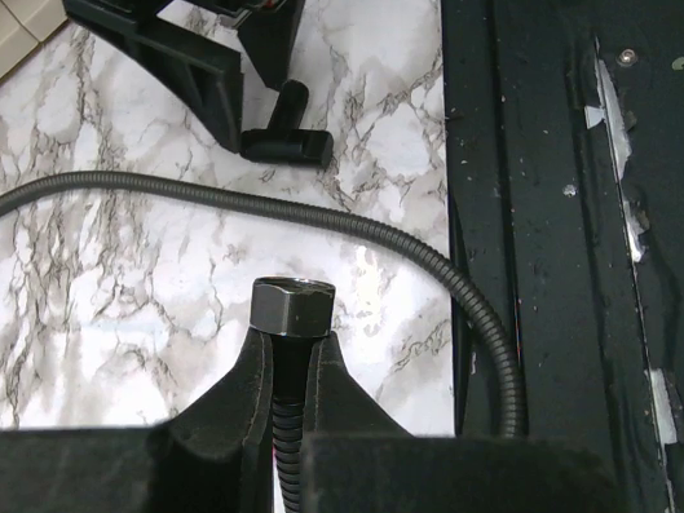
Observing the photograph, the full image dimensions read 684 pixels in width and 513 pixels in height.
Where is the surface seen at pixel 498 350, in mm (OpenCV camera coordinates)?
(84, 51, 275)

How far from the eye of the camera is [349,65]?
380 mm

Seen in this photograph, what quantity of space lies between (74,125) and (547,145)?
0.38 metres

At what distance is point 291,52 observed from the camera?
0.40 m

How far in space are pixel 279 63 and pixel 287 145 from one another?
6.9cm

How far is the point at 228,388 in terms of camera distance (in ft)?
0.32

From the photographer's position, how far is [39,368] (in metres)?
0.35

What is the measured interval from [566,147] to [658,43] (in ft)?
0.29

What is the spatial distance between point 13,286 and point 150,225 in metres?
0.12

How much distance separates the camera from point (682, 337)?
0.850 ft

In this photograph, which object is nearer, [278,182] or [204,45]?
[204,45]

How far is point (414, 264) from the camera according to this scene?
31.0cm

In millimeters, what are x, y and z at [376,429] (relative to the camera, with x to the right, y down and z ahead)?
(6, 28, 80)

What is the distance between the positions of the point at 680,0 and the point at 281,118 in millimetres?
263

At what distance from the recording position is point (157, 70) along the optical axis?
30.3 cm

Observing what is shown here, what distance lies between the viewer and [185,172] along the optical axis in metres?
0.38

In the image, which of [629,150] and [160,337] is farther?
[160,337]

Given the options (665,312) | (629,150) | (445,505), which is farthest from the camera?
(629,150)

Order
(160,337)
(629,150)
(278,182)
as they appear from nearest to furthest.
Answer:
1. (629,150)
2. (160,337)
3. (278,182)

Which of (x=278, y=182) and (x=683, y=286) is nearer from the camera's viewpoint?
(x=683, y=286)

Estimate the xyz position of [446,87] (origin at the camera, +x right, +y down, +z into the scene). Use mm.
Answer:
(71, -116, 354)

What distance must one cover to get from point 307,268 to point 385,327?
0.214ft

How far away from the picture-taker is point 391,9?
15.37 inches
